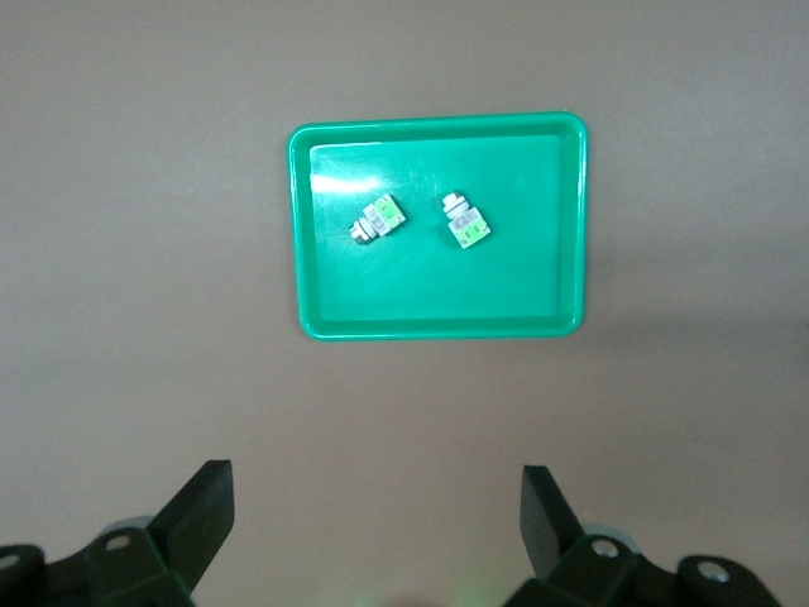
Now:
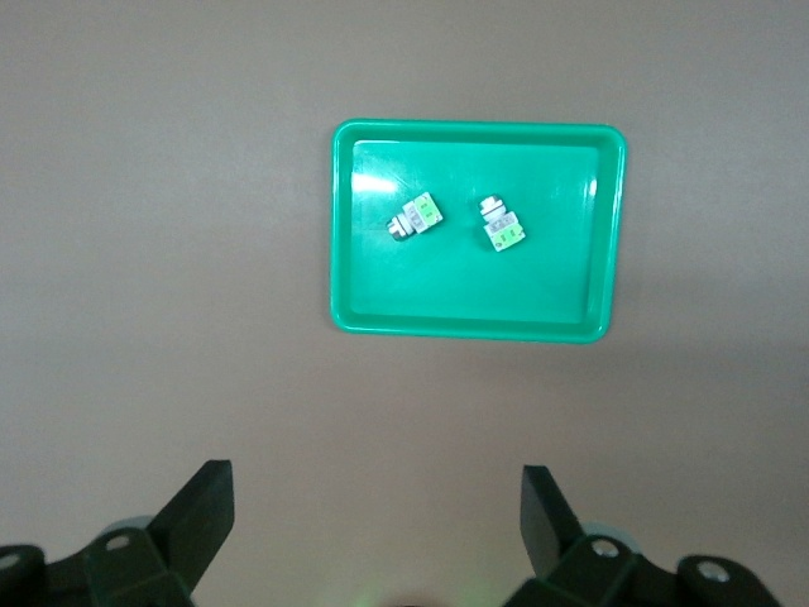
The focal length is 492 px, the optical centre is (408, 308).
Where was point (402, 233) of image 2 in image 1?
[365, 237]
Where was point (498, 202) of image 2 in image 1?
[460, 199]
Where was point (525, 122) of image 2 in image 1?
[482, 114]
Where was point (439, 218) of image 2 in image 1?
[401, 219]
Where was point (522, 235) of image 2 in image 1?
[487, 231]
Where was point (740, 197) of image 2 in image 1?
[709, 176]
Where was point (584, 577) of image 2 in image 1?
on the gripper
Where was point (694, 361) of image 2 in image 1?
[674, 346]
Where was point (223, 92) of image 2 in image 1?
[174, 107]
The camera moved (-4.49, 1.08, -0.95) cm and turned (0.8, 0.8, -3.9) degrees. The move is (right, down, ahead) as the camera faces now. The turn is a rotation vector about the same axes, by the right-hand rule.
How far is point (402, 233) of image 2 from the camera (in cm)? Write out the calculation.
Match in image 1: (365, 237)
Lens distortion: small
Without the rotation = (365, 237) rotated by (-0.8, -0.8, 3.9) degrees = (363, 241)
Parallax in x = 363 - 402 = -39 px
Pixels from centre = 363 - 408 = -45 px
Depth = (focal length · move right - pixels from centre · move ahead) / parallax = (492 · (-4.49) - (-45) · (-0.95)) / (-39) = (-2209.08 - 42.75) / (-39) = -2251.83 / (-39) = 57.7 cm
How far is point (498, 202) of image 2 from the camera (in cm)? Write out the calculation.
Match in image 1: (460, 199)
Lens distortion: small
Without the rotation = (460, 199) rotated by (-0.8, -0.8, 3.9) degrees = (460, 210)
Parallax in x = 460 - 498 = -38 px
Pixels from centre = 460 - 408 = 52 px
Depth = (focal length · move right - pixels from centre · move ahead) / parallax = (492 · (-4.49) - 52 · (-0.95)) / (-38) = (-2209.08 - (-49.4)) / (-38) = -2159.68 / (-38) = 56.8 cm
